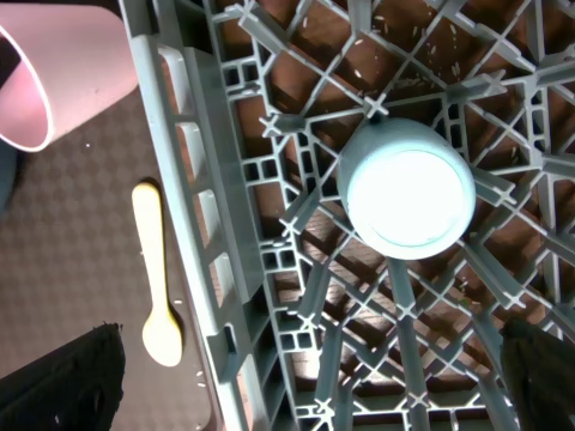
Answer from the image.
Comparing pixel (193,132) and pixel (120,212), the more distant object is pixel (120,212).
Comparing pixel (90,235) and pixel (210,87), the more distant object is pixel (90,235).
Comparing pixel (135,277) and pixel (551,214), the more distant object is pixel (135,277).
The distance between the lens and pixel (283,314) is 307mm.
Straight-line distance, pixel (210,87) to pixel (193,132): 42mm.
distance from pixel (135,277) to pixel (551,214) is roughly 313mm
